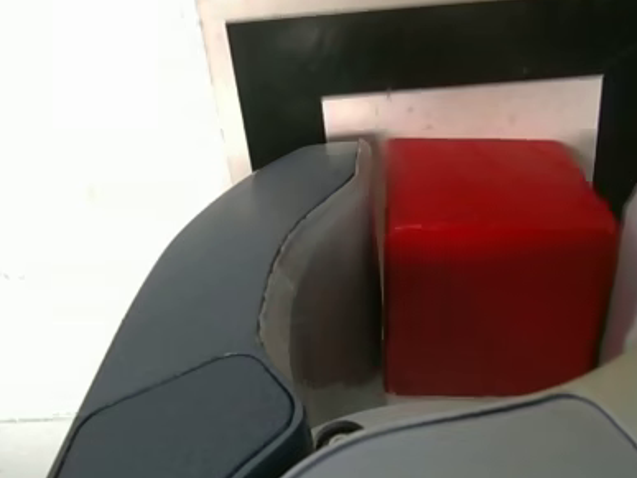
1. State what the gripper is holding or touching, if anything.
Possibly a red block between its fingers
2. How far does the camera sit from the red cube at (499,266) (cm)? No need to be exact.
Approximately 11 cm.
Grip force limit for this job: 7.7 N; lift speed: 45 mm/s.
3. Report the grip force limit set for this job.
7.7 N
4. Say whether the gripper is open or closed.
The gripper is open at least wide enough for a block to fit between its fingers.
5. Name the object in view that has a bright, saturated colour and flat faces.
It is a red cube-shaped block.
